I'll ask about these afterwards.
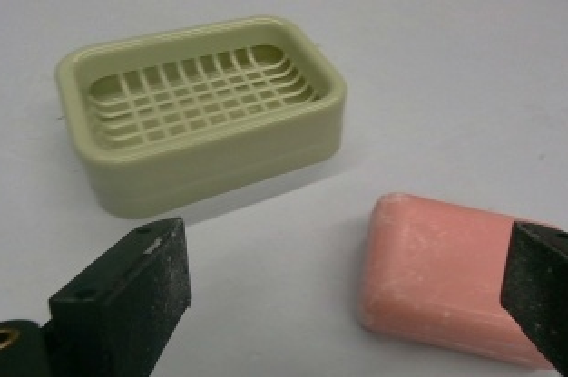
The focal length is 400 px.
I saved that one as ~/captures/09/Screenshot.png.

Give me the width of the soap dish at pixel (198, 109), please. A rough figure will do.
Approximately 12 cm
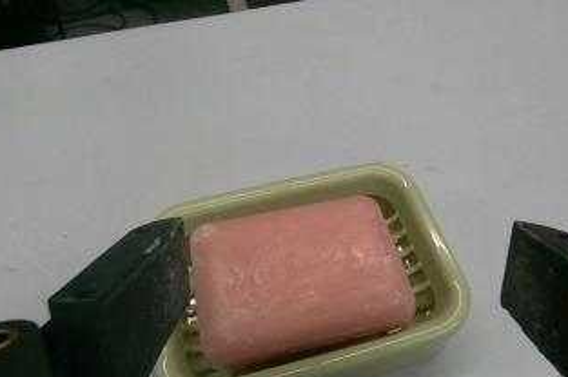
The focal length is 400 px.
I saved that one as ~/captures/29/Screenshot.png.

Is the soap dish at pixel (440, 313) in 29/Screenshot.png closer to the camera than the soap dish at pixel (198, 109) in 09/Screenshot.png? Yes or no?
Yes
